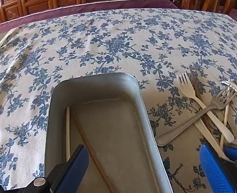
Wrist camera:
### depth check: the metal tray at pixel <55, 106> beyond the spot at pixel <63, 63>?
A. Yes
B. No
B. No

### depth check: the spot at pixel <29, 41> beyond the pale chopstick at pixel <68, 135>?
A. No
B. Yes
B. Yes

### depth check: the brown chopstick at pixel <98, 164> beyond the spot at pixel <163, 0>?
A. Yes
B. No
B. No

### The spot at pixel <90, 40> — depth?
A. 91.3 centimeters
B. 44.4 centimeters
B. 44.4 centimeters

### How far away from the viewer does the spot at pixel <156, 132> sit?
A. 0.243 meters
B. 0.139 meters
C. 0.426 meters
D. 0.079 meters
A. 0.243 meters

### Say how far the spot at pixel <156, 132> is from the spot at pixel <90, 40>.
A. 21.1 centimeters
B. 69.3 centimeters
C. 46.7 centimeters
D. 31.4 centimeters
D. 31.4 centimeters

